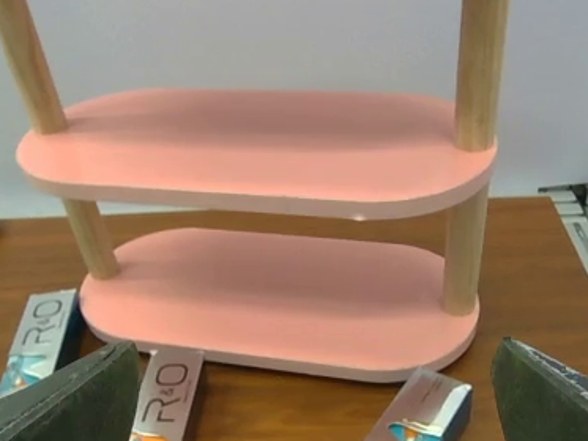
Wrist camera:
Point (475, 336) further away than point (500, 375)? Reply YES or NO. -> YES.
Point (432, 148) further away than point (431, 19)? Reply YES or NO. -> NO.
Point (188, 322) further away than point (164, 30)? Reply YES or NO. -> NO.
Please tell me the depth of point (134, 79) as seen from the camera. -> Around 0.760m.
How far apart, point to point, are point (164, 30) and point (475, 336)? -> Around 0.477m.
